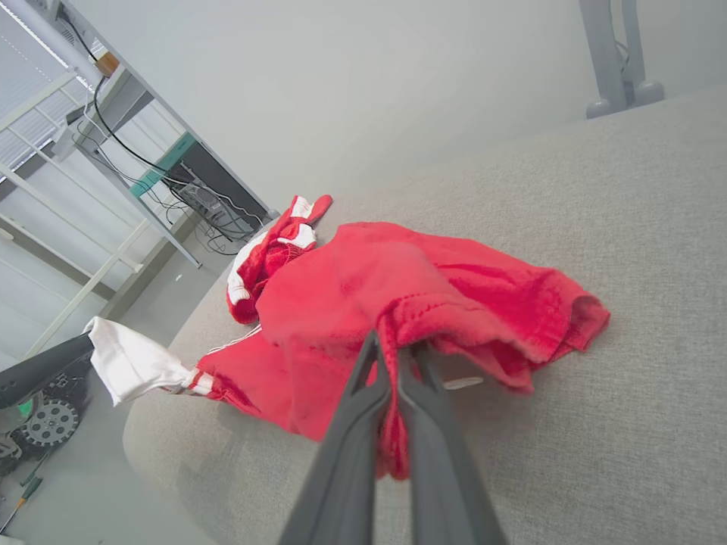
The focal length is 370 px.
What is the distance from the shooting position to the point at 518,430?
0.208 meters

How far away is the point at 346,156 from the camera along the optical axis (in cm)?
90.1

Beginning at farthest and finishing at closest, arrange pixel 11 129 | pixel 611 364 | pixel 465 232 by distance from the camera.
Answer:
1. pixel 11 129
2. pixel 465 232
3. pixel 611 364

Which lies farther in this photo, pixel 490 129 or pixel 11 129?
pixel 11 129

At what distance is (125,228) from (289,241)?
2.150 metres

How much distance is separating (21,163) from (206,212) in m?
1.113

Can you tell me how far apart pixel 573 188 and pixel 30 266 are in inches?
97.55

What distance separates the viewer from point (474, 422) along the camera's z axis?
0.742 feet

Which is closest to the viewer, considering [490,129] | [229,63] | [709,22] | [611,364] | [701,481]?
[701,481]

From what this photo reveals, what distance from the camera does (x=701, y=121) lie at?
11.36 inches

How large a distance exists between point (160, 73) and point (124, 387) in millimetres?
921

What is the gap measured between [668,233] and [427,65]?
0.553m

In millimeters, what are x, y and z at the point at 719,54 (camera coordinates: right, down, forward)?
(501, -308, 470)

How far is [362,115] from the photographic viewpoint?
2.594 feet

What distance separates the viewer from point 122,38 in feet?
2.875

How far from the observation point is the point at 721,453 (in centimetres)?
15.0

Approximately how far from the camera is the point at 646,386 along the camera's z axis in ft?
0.601

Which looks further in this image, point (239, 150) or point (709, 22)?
point (239, 150)

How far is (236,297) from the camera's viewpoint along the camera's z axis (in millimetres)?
445

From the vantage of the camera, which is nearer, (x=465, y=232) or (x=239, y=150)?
(x=465, y=232)

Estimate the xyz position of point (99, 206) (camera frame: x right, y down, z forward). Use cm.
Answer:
(-144.8, -36.5, 212.3)

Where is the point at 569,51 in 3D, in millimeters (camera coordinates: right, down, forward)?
(317, -343, 546)

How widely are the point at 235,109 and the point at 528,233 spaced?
0.847 m
